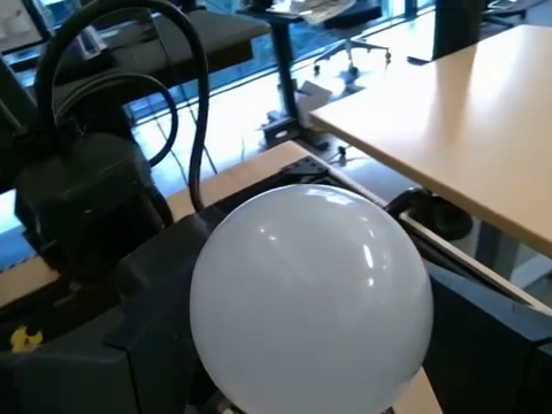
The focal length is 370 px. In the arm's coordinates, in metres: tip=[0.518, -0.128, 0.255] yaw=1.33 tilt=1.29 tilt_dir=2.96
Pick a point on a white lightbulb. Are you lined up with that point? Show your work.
White lightbulb: at (311, 286)
Going straight down, the gripper lands at: (306, 270)
Gap right in the picture ≈ 0.002 m
Gap up in the picture ≈ -0.026 m
Picture right, in the arm's axes = (cos(yaw), sin(yaw)) = (cos(1.33), sin(1.33)) = (0.238, 0.971)
Picture up, in the arm's axes = (-sin(yaw), cos(yaw)) = (-0.971, 0.238)
Move = gap right * picture right + gap up * picture up = 0.002 * (0.238, 0.971) + (-0.026) * (-0.971, 0.238) = (0.026, -0.004) m
Goal = tip + move = (0.518, -0.128) + (0.026, -0.004) = (0.544, -0.132) m
Distance to move = sqrt(0.026^2 + (-0.004)^2) = 0.026 m
Lined up (within 0.02 m)? 0.026 >= 0.02, so no
